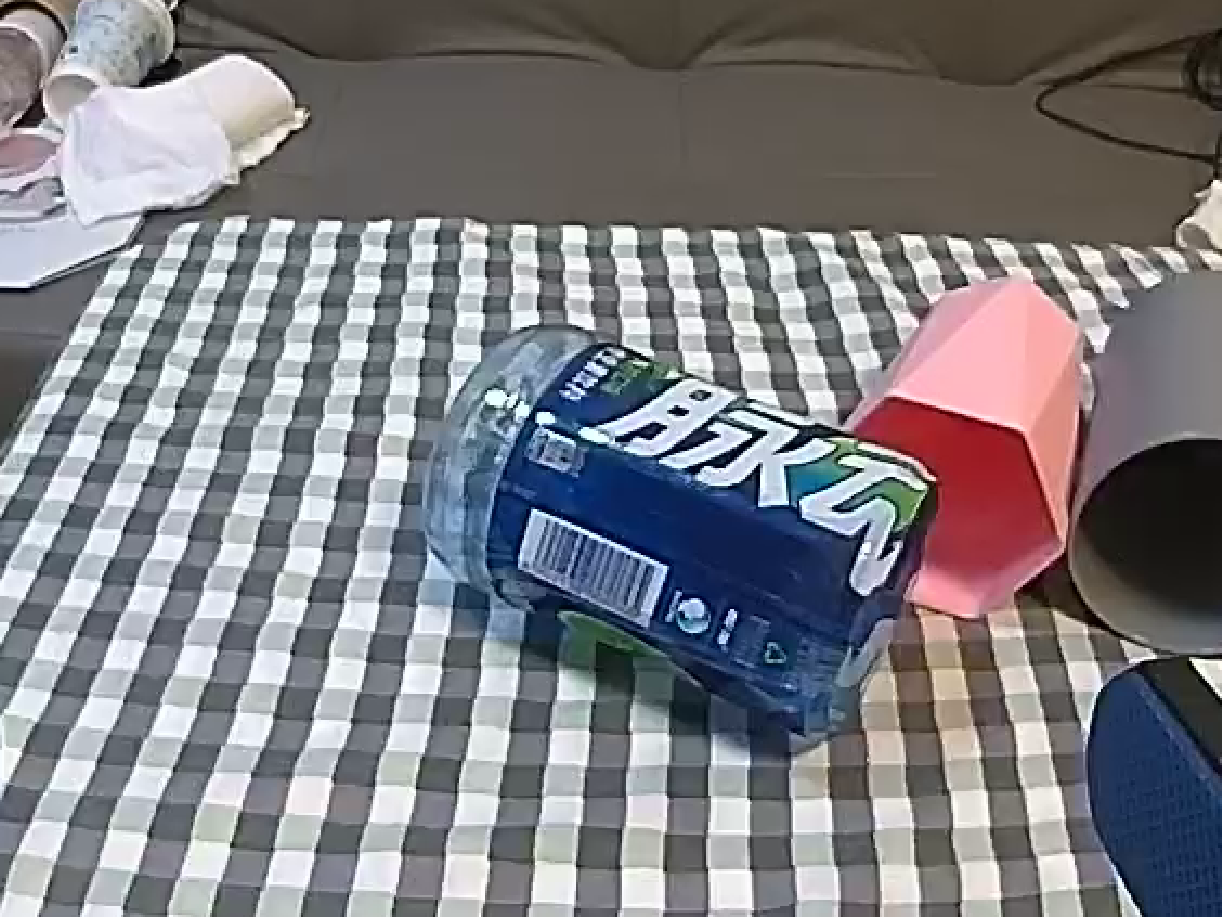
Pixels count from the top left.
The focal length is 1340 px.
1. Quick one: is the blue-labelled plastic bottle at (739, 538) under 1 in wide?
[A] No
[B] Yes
A
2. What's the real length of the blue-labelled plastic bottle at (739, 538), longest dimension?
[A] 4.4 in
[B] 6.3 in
A
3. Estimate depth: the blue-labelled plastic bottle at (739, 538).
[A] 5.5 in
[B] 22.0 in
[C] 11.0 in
C
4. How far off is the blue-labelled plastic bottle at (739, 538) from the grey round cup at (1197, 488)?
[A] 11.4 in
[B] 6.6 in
B
